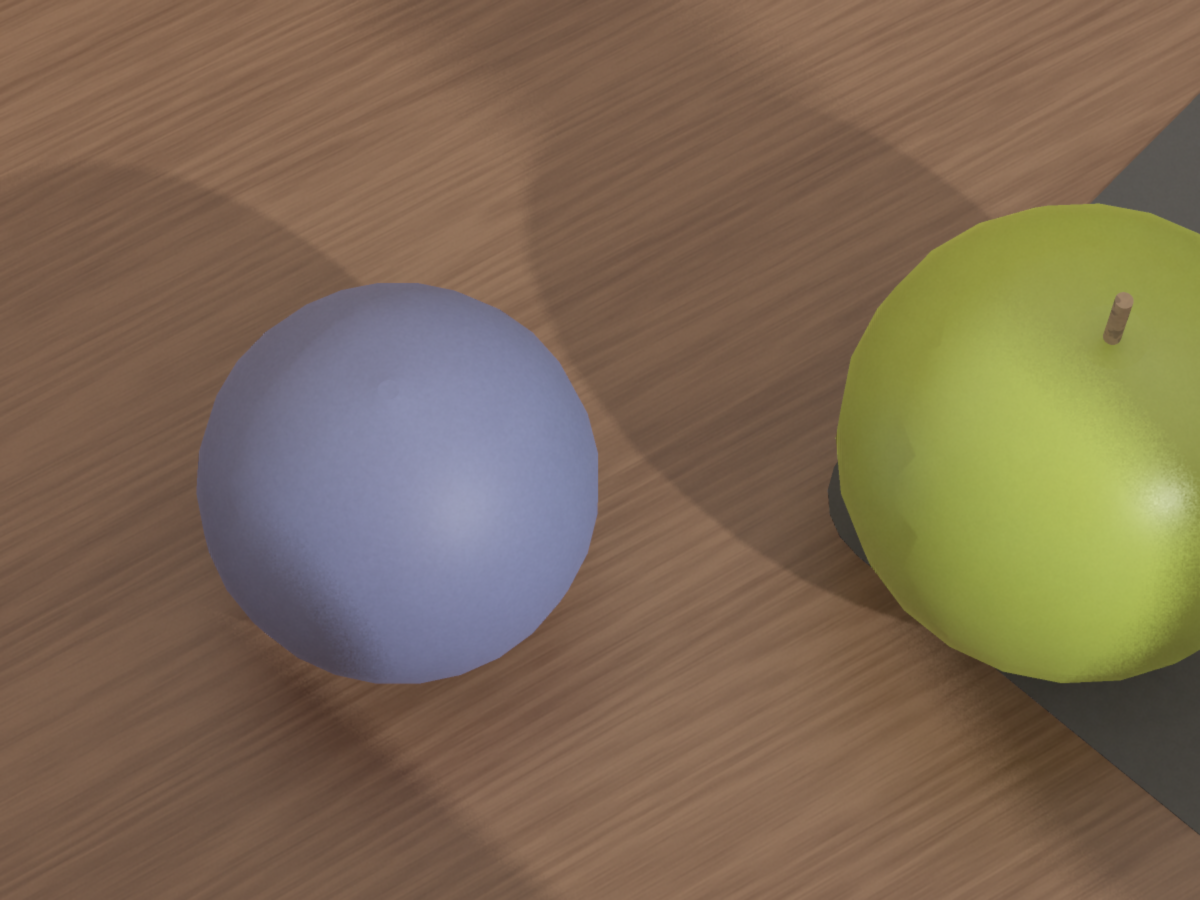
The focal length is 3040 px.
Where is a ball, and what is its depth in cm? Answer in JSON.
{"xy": [398, 483], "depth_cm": 41.3}
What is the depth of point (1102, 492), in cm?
40.9
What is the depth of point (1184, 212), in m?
0.497
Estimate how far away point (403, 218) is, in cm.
49.6
